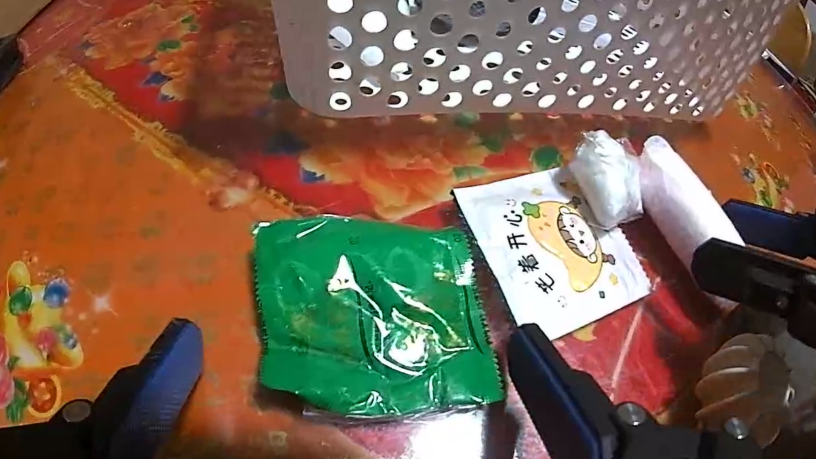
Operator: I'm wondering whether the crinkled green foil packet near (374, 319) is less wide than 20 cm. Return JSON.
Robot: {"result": true}
